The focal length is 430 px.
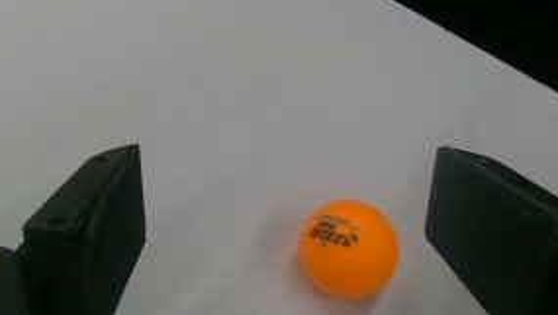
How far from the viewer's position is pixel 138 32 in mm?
253

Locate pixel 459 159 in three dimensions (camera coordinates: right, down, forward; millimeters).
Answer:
(39, 0, 95)

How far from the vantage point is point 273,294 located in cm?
17.9

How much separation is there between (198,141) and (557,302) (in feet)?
0.56

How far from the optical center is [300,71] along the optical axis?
10.54 inches

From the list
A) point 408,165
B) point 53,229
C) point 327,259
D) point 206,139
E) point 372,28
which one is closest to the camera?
point 53,229

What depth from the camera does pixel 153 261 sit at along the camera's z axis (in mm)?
174

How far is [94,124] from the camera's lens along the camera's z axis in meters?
0.21

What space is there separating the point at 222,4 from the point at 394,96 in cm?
13.0

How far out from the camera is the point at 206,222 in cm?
19.1

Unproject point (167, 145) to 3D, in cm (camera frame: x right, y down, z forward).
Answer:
(-5.6, -0.6, 21.1)

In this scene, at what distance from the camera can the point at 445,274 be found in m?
0.21

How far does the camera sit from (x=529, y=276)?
7.6cm

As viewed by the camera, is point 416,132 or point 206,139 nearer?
point 206,139

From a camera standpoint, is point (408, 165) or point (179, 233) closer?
point (179, 233)

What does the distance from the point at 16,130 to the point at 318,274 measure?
0.509ft

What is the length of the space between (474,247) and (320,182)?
0.434ft

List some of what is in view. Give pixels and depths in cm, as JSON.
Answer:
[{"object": "ball", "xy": [349, 249], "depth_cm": 16.0}]
